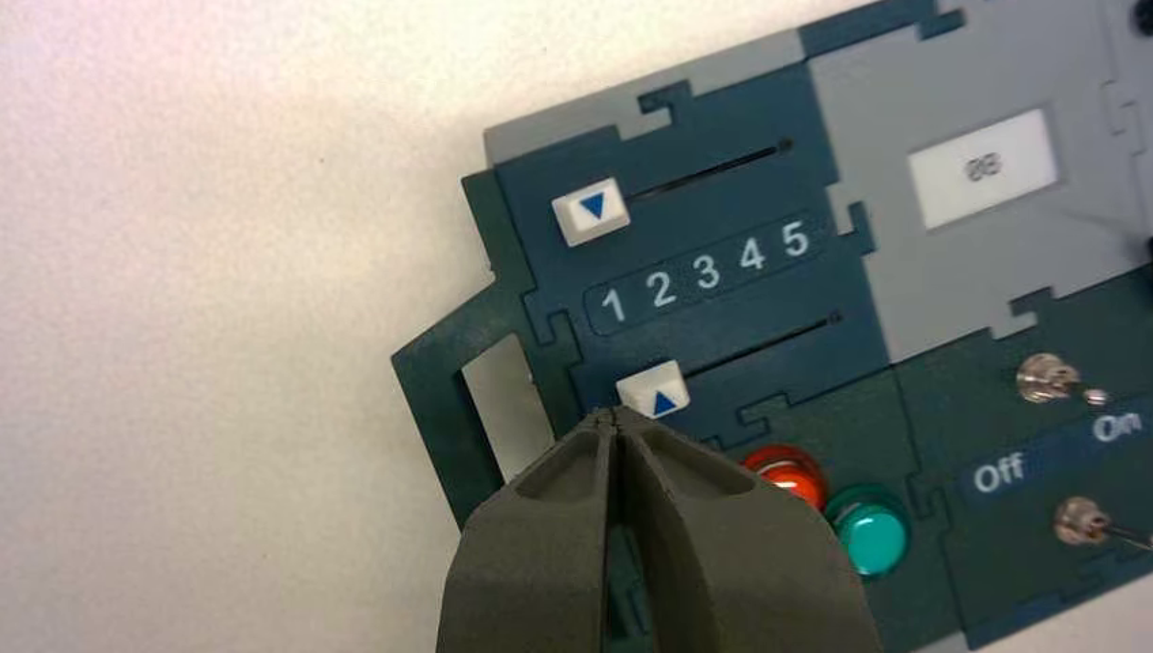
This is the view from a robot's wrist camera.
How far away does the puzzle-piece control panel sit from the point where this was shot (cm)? Roughly 18.5 cm.
